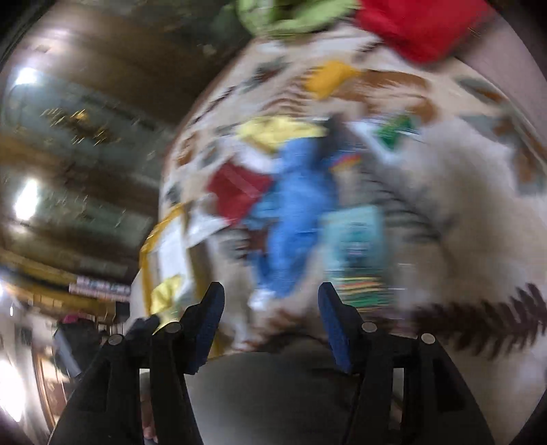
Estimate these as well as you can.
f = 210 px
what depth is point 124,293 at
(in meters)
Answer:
2.106 meters
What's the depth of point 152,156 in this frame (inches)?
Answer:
43.5 inches
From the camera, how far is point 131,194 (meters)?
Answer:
1.266 meters
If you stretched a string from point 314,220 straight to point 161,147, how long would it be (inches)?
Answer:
48.4 inches
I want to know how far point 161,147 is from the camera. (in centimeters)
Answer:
107.7 centimeters
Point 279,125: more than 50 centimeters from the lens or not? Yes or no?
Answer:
no
